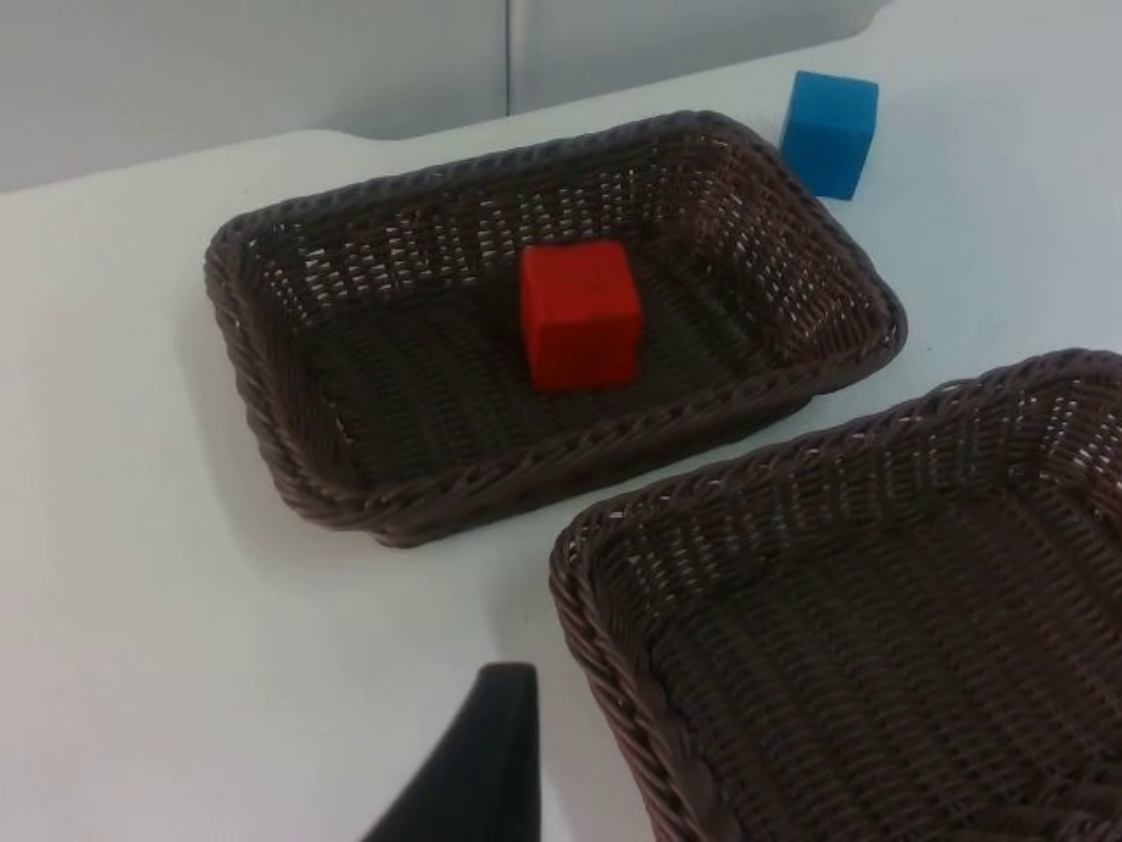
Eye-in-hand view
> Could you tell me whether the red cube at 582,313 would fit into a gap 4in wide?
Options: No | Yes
Yes
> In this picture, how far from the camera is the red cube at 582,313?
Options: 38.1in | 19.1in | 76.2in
19.1in
